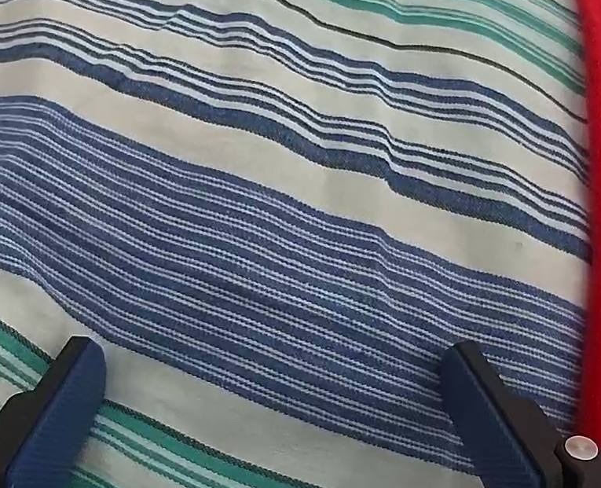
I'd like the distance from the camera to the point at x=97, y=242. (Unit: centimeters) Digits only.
11.3
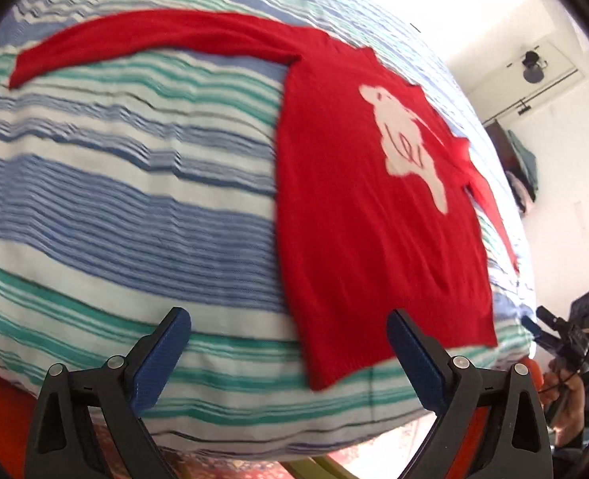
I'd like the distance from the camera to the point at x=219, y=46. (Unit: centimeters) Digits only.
18.0
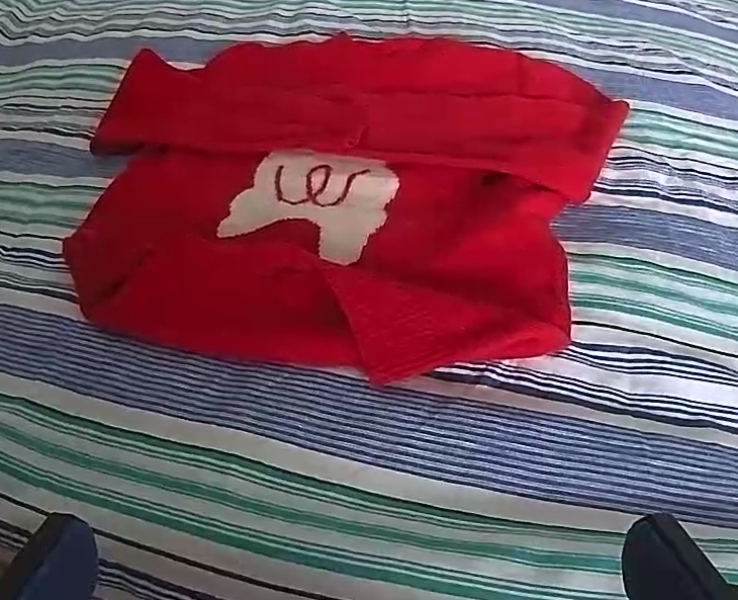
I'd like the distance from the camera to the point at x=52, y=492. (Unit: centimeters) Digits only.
29.3
